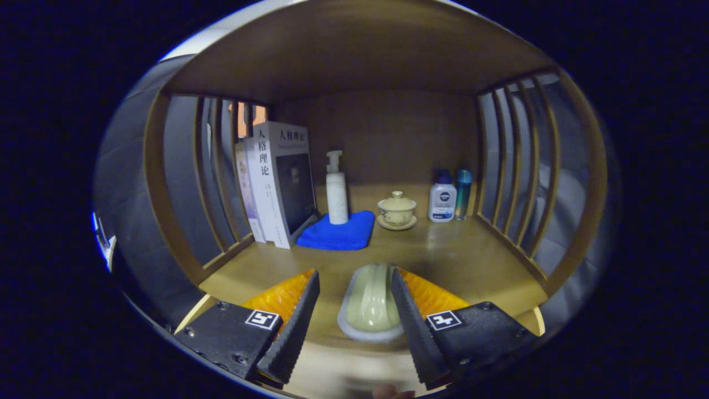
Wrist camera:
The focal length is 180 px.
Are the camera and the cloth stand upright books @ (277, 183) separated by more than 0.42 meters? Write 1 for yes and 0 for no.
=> 0
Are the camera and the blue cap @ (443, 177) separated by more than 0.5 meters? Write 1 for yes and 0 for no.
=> 0
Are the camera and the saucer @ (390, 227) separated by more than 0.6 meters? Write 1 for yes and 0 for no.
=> 0
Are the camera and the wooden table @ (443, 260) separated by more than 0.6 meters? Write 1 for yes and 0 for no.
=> 0
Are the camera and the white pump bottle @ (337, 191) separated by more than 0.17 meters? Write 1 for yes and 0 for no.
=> 1
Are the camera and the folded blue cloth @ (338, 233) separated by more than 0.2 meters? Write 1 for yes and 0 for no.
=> 1
